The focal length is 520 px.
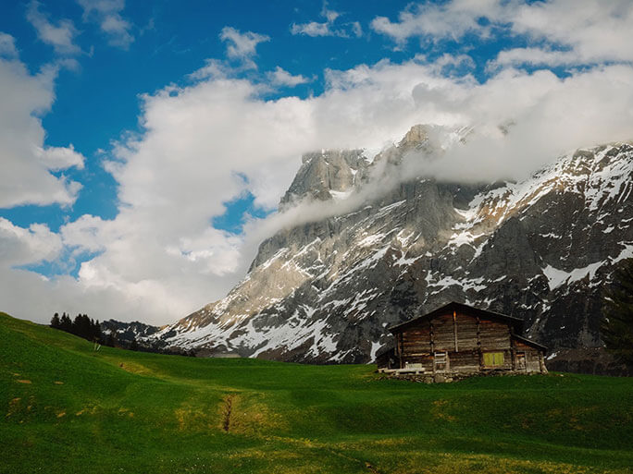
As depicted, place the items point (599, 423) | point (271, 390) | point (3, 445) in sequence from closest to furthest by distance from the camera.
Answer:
point (3, 445)
point (599, 423)
point (271, 390)

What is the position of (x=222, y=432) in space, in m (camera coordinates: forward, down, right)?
(37.18, 13.93, -6.65)

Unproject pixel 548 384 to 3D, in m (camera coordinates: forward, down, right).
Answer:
(53.92, 15.31, 23.92)

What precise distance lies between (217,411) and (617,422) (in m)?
28.5

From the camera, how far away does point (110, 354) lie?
78.0 metres

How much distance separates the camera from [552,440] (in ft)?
110

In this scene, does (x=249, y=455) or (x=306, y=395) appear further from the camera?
(x=306, y=395)

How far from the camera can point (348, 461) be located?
91.3ft

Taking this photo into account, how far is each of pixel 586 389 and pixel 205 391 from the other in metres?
32.5

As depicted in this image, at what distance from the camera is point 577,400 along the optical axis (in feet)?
126

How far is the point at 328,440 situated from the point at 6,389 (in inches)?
931

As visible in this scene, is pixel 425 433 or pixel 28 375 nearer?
pixel 425 433

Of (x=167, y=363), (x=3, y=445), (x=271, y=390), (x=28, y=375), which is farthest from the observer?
(x=167, y=363)

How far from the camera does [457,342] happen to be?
65.0 metres

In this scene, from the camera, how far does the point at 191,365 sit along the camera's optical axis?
7734 centimetres

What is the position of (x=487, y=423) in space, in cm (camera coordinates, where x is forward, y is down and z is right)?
(3739, 1339, 1221)

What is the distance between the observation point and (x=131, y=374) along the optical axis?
183ft

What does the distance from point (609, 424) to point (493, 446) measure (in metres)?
9.01

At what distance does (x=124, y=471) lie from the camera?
2543cm

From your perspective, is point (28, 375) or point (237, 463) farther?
point (28, 375)

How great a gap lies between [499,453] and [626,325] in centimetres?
4248

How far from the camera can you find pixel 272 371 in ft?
238

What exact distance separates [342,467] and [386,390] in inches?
1080
